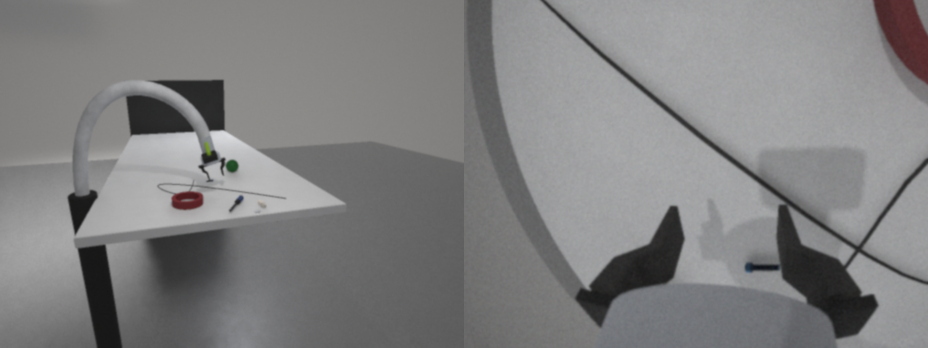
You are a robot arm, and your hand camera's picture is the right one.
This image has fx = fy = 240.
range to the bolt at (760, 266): 7.0 inches
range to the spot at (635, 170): 7.5 inches
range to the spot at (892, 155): 4.0 inches
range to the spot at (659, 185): 7.3 inches
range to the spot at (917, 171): 3.7 inches
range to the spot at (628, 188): 8.1 inches
